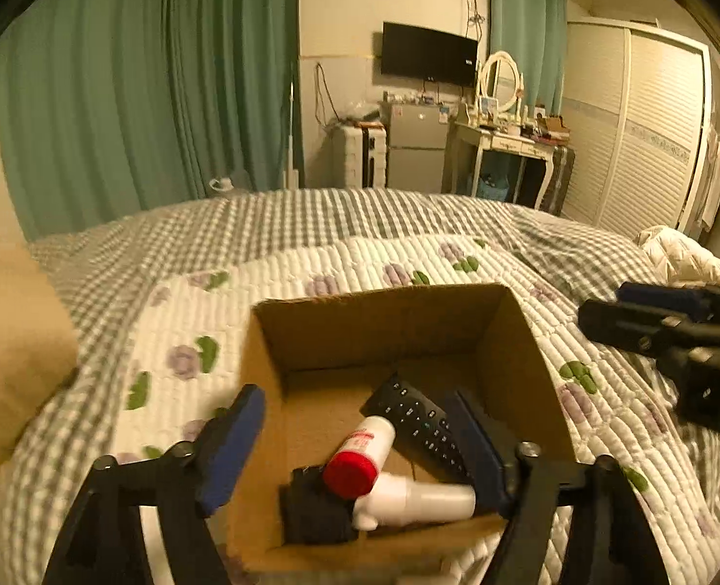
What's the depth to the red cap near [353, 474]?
0.176 m
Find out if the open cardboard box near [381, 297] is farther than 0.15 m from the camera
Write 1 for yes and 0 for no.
1
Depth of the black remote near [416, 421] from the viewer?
0.248 m
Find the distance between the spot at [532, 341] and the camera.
0.204 m
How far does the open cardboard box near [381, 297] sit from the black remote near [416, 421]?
0.116 m
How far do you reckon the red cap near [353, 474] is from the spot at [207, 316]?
0.263 m
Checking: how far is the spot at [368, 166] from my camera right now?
1.765 m
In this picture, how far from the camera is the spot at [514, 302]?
0.228 m
